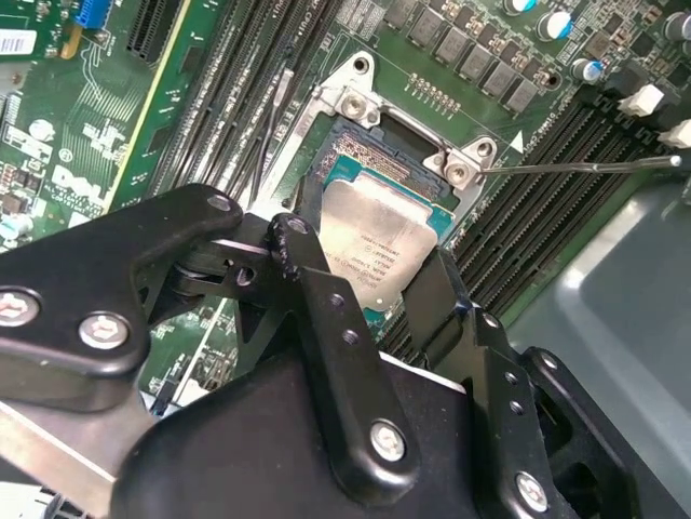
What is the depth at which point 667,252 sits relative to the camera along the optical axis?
0.152m

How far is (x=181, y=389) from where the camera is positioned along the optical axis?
22.1 cm

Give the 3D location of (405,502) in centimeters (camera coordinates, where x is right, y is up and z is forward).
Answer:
(0.9, -3.6, 6.2)

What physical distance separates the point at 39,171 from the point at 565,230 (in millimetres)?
217

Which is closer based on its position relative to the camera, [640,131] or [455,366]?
[455,366]

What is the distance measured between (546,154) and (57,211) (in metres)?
0.201

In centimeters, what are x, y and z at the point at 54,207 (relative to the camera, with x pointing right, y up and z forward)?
(-12.2, 2.1, 17.8)

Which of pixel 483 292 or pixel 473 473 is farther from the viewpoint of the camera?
pixel 483 292

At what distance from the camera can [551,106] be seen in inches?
6.22

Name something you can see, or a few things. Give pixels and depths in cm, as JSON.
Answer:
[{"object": "cpu", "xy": [381, 239], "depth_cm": 14.3}, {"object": "socket", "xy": [384, 158], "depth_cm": 16.4}]

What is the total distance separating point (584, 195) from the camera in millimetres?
172

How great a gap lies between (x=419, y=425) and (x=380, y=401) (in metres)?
0.014

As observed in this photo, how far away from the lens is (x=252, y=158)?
0.546 ft

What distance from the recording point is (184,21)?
11.9 centimetres

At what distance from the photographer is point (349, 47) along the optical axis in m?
0.150

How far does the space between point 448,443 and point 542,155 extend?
0.125 m

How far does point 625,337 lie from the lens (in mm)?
148

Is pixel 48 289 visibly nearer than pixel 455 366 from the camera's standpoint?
Yes
